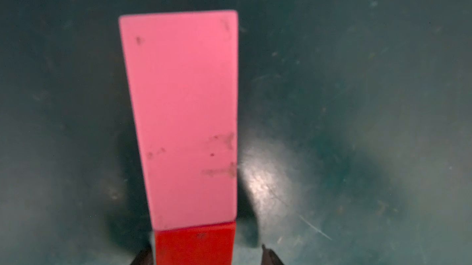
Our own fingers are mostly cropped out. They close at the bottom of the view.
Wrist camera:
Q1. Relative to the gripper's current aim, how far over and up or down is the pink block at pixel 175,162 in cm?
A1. 0.9 to the left, 5.4 up

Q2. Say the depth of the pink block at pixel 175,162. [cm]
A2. 6.3

